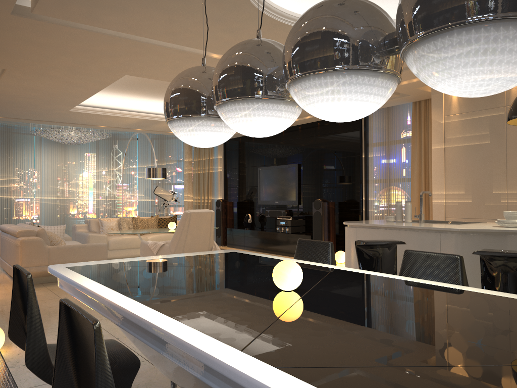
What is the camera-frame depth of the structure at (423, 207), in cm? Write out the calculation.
Edge pixels: (425, 190), (421, 223)
True size across the line of sight ≈ 32.0 cm
Size in the image = sqrt((425 - 421)^2 + (223 - 190)^2) = 33 px
Focal length ≈ 450 px
Depth = focal length * true size / size in the image = 450 * 32.0 / 33 = 436.4 cm
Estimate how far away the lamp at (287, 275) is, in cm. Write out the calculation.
Edge pixels: (287, 259), (287, 291)
True size across the line of sight ≈ 13.1 cm
Size in the image = 291 - 259 = 32 px
Depth = focal length * true size / size in the image = 450 * 13.1 / 32 = 184.2 cm
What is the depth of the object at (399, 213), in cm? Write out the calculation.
Edge pixels: (399, 201), (399, 222)
True size across the line of sight ≈ 21.0 cm
Size in the image = 222 - 201 = 21 px
Depth = focal length * true size / size in the image = 450 * 21.0 / 21 = 450.0 cm
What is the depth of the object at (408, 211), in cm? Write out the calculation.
Edge pixels: (408, 201), (408, 222)
True size across the line of sight ≈ 21.0 cm
Size in the image = 222 - 201 = 21 px
Depth = focal length * true size / size in the image = 450 * 21.0 / 21 = 450.0 cm
